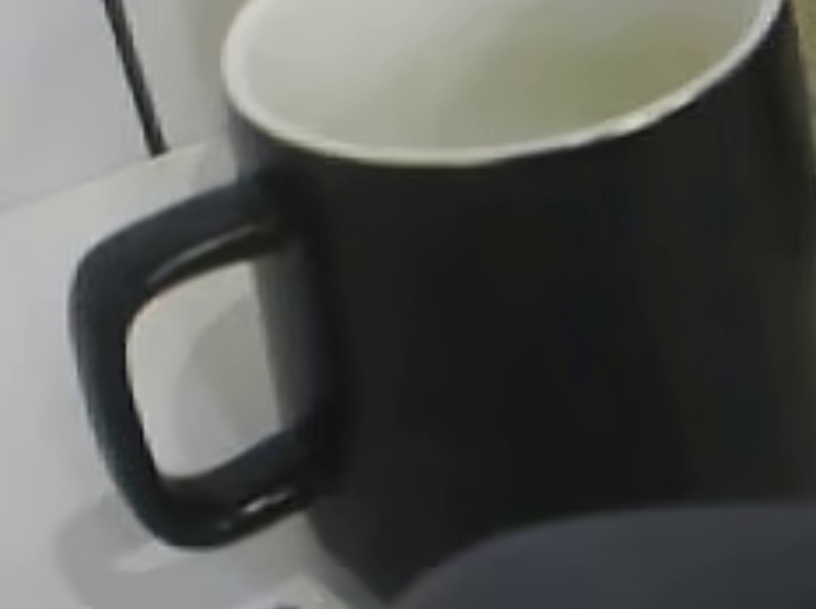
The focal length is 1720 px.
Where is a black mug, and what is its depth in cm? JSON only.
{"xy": [523, 204], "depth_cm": 21.4}
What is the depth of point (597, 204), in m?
0.21
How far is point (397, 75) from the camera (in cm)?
27.4
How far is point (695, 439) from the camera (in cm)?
23.6
